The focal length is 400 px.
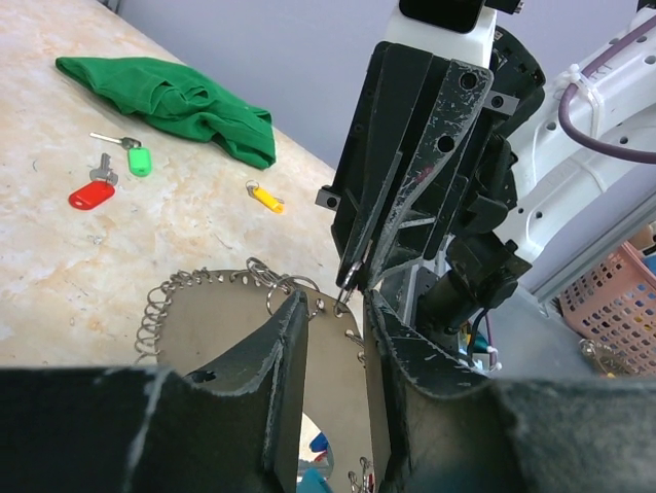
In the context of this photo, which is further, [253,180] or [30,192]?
[253,180]

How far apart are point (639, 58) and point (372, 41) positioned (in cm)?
46.9

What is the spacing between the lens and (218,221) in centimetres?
45.2

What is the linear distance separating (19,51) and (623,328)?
1032 mm

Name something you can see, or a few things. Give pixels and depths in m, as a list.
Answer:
- red key (92, 194): 0.377 m
- yellow key (264, 198): 0.532 m
- green key (137, 160): 0.443 m

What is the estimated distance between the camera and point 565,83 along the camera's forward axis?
33.0 centimetres

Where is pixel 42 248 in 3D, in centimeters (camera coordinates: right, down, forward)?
(-22.3, 0.2, 31.3)

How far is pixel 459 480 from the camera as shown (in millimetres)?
45

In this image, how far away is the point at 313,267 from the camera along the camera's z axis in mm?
488

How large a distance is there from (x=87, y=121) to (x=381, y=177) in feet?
1.388

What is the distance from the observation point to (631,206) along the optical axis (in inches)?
27.80

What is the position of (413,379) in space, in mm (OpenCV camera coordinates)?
(15, 23, 68)

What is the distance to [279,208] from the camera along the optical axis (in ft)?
1.766

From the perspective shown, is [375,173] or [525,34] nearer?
[375,173]

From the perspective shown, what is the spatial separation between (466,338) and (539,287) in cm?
37.4

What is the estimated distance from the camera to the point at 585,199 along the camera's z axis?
403 millimetres

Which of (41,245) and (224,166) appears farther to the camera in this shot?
(224,166)

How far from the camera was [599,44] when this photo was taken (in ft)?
1.951
